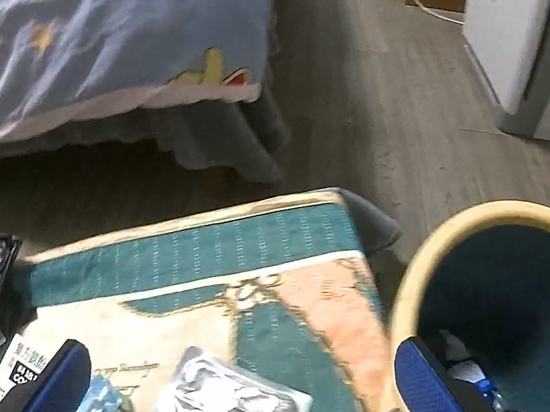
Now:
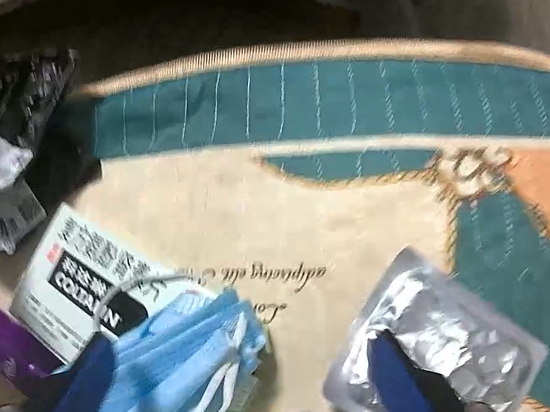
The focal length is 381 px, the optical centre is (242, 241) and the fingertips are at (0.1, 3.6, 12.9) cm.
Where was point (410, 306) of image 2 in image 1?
[195, 378]
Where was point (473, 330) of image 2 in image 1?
[238, 388]
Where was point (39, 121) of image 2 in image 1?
out of view
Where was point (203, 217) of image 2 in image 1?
[93, 338]
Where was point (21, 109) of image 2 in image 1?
out of view
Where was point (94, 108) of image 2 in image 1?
[30, 273]
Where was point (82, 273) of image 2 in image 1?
[28, 373]
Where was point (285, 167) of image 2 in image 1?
[136, 306]
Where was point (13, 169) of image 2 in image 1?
out of view
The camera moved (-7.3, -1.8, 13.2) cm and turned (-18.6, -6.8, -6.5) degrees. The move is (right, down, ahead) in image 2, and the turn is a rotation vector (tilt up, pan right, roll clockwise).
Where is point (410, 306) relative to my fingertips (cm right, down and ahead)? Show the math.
Same point in image 1: (195, 378)
Lens distortion: too large to triangulate
Depth by eye ≈ 13.7 cm
Right of the camera ≈ 6.6 cm
Down from the camera ≈ 2.6 cm
Offset = (right, down, depth) − fingertips = (6.6, 2.6, 13.7) − (0.1, 3.6, 12.9) = (6.5, -1.0, 0.8) cm
Is that point where the fingertips would close? no
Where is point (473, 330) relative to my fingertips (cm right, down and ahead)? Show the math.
Same point in image 1: (238, 388)
Lens distortion: too large to triangulate
Depth by eye ≈ 13.1 cm
Right of the camera ≈ 9.4 cm
Down from the camera ≈ 3.6 cm
Offset = (right, down, depth) − fingertips = (9.4, 3.6, 13.1) − (0.1, 3.6, 12.9) = (9.3, 0.0, 0.2) cm
Is that point where the fingertips would close? no
